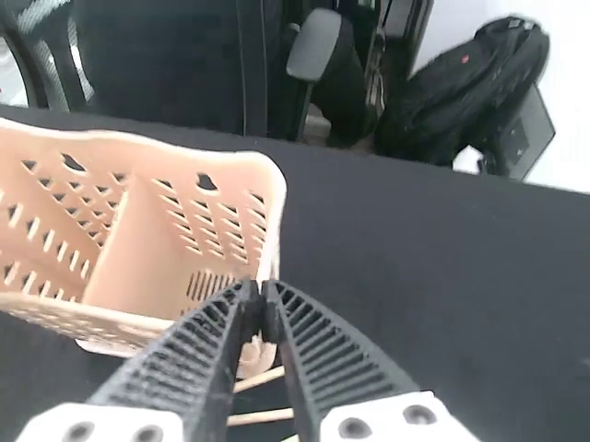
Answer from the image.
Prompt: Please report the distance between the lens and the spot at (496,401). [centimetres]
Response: 27.0cm

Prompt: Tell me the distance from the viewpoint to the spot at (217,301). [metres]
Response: 0.114m

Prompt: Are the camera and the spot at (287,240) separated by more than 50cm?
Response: No

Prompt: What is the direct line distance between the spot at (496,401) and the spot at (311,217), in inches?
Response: 7.4in

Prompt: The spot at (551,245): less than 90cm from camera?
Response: Yes

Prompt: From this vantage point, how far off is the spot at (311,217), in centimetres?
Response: 36.2cm

